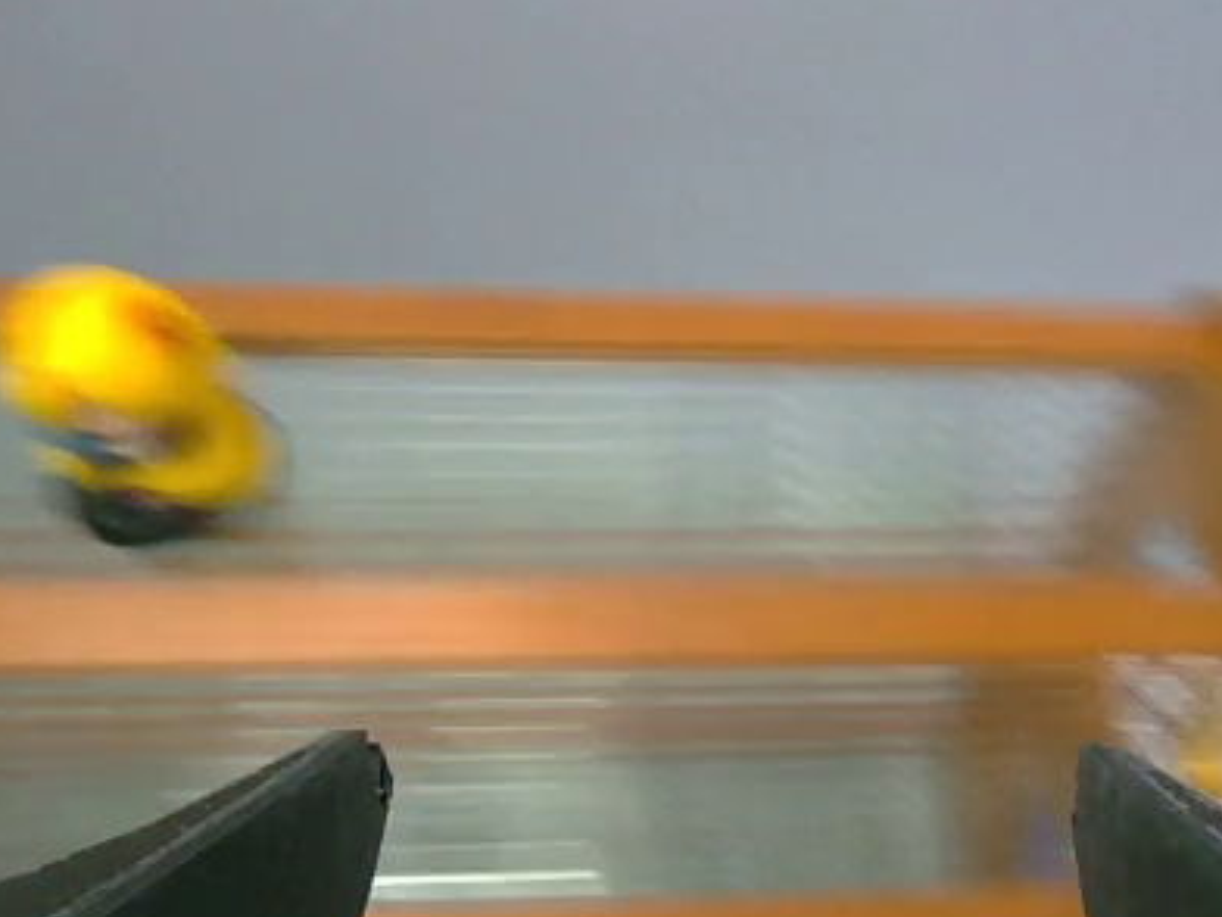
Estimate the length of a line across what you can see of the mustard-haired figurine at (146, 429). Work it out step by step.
Real size ≈ 6.1 cm
Edges: (48, 271), (208, 528)
Size in pixels = √((208 - 48)² + (528 - 271)²) = 303 px
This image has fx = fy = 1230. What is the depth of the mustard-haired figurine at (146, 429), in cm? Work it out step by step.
Depth = focal length × real size / size in pixels = 1230 × 6.1 / 303 = 24.8 cm
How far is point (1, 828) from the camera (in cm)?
51.6
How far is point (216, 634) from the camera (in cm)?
26.0
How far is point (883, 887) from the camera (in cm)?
55.3
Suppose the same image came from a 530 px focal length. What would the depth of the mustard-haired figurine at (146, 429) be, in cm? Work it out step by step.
Depth = focal length × real size / size in pixels = 530 × 6.1 / 303 = 10.7 cm
